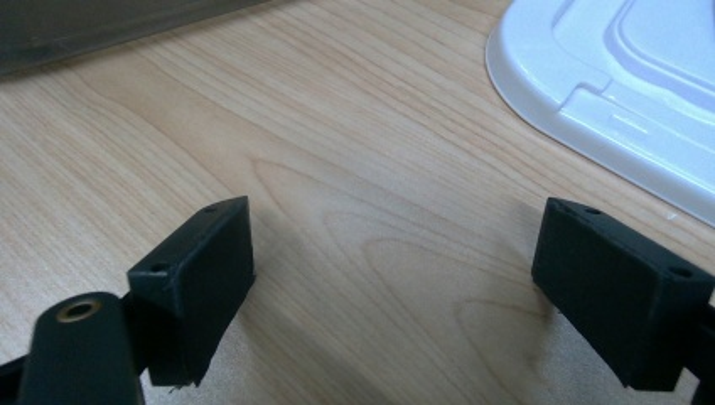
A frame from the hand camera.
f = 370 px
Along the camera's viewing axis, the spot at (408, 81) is 0.136m out.
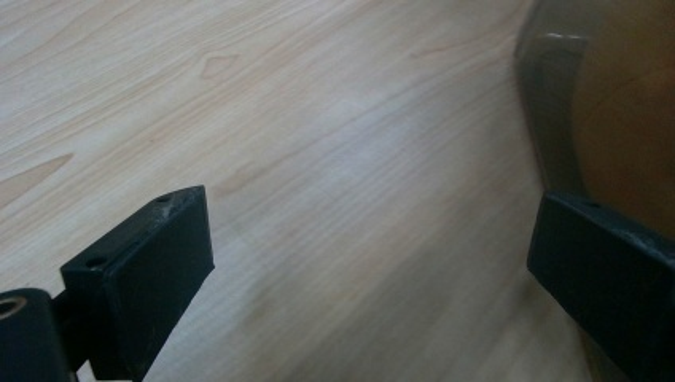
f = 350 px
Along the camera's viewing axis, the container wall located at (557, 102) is 0.166m out.
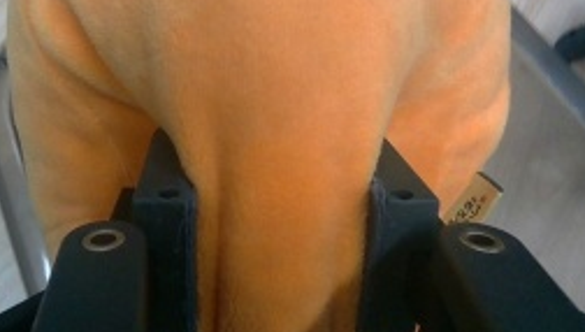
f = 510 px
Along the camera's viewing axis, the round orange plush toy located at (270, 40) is 0.078m out.
